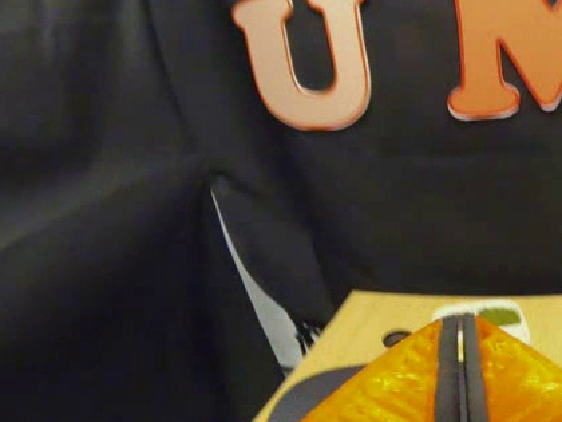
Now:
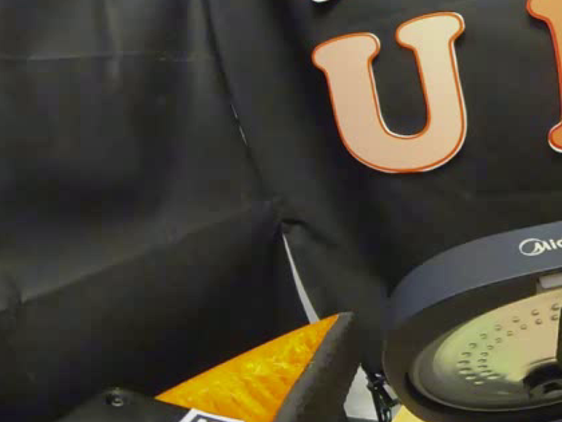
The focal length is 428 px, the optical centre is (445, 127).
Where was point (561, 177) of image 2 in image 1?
[463, 143]
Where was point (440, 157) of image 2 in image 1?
[347, 116]
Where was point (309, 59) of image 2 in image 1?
[230, 17]
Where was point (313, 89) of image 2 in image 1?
[235, 46]
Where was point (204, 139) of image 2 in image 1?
[134, 99]
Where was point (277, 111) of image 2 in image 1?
[203, 69]
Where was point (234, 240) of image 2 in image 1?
[162, 194]
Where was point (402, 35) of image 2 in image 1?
out of view
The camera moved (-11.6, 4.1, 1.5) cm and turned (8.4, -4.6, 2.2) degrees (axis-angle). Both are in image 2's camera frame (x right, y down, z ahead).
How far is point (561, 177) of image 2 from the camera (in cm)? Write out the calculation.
Same point in image 1: (463, 143)
Lens distortion: too large to triangulate
Depth by eye: about 73.1 cm
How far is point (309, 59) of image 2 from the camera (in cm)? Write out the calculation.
Same point in image 1: (230, 17)
Lens distortion: too large to triangulate
Depth by eye: about 91.0 cm
